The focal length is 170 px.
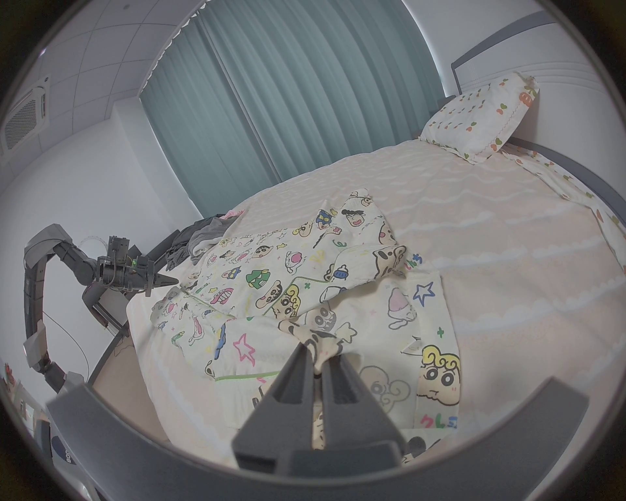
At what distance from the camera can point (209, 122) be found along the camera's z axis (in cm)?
144.3

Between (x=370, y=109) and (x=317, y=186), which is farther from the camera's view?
(x=370, y=109)

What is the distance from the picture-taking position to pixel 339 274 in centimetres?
19.2

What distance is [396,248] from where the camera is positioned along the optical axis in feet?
0.543

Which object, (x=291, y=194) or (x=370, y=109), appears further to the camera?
(x=370, y=109)

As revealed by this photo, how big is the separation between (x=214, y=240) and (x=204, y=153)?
1853 millimetres

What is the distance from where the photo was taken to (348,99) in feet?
3.487

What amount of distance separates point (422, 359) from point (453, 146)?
70.6cm

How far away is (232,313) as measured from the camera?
9.11 inches

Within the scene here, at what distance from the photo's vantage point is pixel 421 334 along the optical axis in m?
0.115

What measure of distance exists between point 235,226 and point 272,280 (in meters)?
0.552

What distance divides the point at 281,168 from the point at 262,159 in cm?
22.5

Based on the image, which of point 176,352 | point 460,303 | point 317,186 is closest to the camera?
point 460,303

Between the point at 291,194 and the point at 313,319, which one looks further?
the point at 291,194

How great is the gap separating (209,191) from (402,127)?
95.17 inches

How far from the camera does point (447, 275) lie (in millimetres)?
147

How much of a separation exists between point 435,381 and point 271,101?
189.3 cm

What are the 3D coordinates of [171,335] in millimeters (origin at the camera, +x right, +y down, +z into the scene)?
(-264, 158, 237)

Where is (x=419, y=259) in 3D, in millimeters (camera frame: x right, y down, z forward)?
(111, 8, 158)

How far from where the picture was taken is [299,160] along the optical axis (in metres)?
1.525

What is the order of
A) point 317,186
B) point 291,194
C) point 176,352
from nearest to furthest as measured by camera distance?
point 176,352 < point 317,186 < point 291,194

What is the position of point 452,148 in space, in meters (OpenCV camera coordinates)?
(0.512, -0.375, 0.446)

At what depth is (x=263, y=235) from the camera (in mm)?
454
